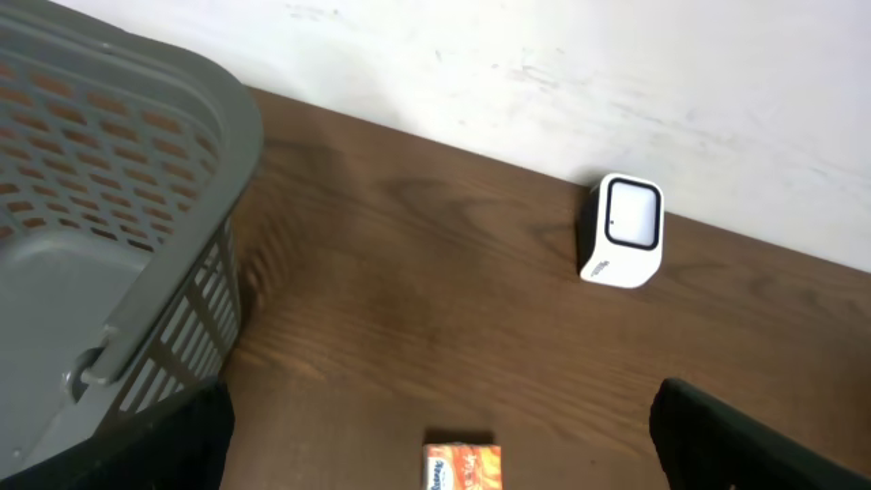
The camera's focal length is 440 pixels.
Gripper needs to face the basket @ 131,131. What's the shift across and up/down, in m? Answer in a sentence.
Lining up the fingers on the basket @ 131,131 means moving them 0.214 m left and 0.009 m up.

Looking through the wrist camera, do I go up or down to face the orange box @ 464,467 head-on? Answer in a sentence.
In the camera picture, the jaws need to travel toward the orange box @ 464,467 by going down.

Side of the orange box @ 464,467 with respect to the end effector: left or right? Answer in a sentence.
To grasp the orange box @ 464,467, the jaws have to slide right.

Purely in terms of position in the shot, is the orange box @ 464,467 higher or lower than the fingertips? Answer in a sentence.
In the shot, the orange box @ 464,467 appears lower than the fingertips.

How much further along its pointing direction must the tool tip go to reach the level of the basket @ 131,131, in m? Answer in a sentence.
Looking down the gripper's axis, the fingertips are behind the basket @ 131,131 by 0.237 m.

